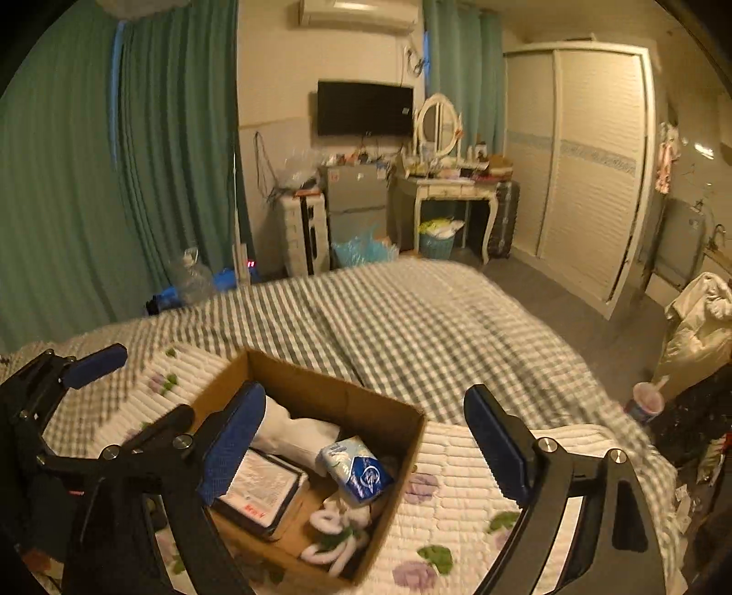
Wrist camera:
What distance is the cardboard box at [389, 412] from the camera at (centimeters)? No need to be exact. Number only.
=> 28
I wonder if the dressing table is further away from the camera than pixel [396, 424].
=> yes
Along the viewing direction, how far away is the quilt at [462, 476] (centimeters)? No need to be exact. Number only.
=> 29
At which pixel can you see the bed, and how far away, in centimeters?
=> [411, 320], 50 cm
